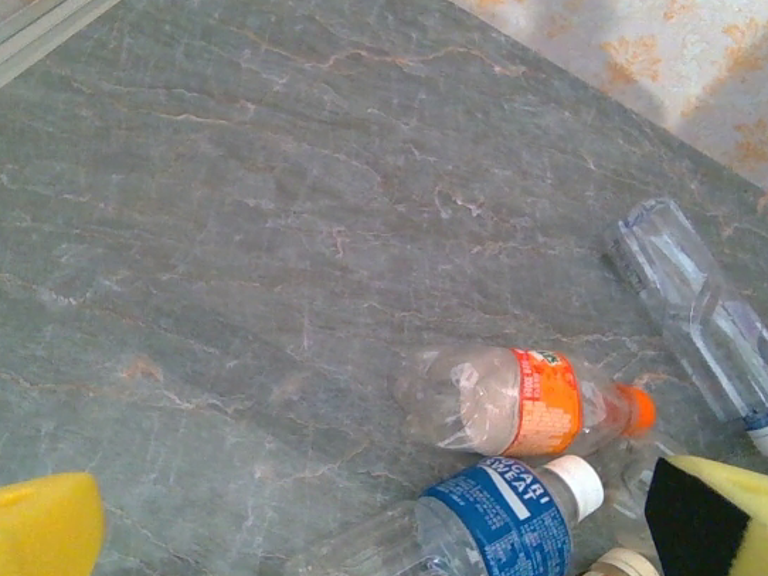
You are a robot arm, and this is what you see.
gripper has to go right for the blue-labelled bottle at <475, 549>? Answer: Yep.
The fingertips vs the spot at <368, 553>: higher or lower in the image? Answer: Higher.
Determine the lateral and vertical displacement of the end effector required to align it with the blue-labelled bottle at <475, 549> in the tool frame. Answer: Right: 1.7 in and down: 5.1 in.
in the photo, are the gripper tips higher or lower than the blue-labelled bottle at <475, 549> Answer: Higher.
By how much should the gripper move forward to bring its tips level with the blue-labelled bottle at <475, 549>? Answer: 3.6 in.
